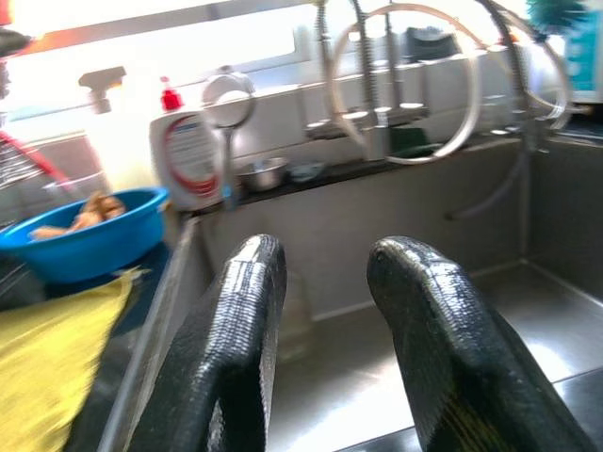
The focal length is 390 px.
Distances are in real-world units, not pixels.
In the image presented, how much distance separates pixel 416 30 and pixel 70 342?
639 mm

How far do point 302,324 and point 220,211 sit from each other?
201 millimetres

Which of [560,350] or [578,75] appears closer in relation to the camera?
[560,350]

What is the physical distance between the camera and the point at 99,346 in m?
0.251

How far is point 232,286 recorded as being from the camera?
68 millimetres

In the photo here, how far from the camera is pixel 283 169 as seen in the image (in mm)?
548

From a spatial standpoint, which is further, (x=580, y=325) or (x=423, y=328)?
(x=580, y=325)

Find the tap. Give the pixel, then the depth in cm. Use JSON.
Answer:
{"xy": [377, 141], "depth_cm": 37.0}

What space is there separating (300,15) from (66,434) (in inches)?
24.69

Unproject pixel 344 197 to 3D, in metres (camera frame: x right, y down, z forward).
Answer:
(0.061, -0.044, 0.570)

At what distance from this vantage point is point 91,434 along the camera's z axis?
0.595 ft

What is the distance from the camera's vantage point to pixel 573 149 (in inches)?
20.12

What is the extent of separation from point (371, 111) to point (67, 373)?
0.326 m

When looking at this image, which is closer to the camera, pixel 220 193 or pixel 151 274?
pixel 151 274

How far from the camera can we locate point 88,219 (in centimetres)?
41.4

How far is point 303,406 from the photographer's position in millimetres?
477

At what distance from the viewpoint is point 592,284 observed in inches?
21.02

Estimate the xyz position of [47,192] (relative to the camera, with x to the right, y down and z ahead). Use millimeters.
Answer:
(-361, -48, 529)

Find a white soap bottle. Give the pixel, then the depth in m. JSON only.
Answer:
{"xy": [185, 156], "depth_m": 0.507}
